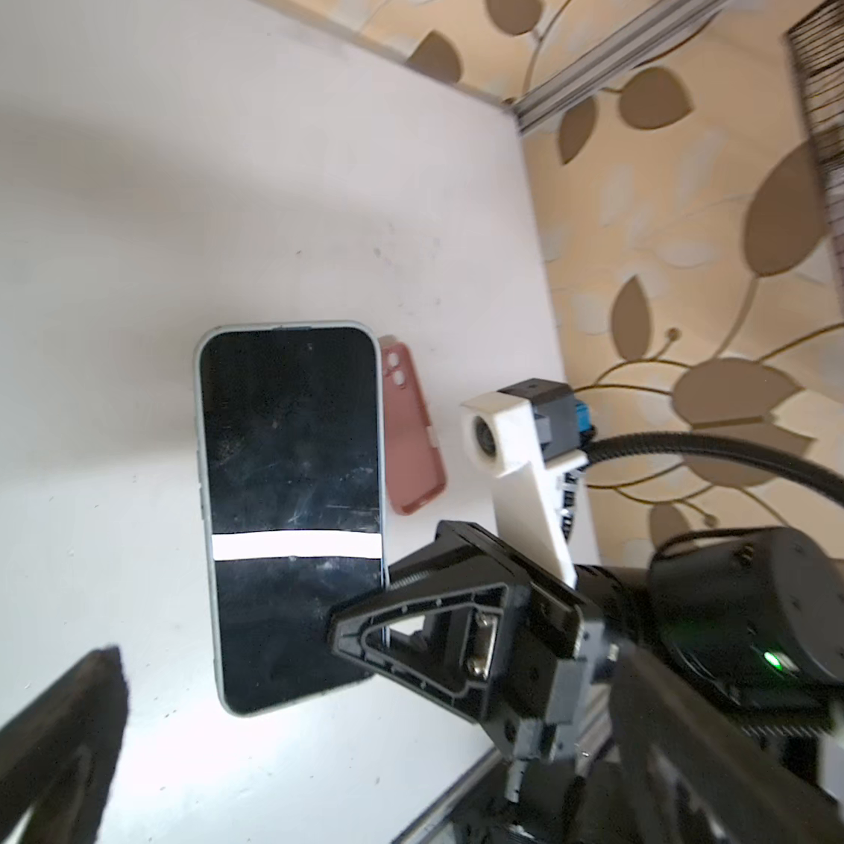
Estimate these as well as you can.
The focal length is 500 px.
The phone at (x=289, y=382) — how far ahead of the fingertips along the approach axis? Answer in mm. 120 mm.
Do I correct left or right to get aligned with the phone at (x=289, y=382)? Left.
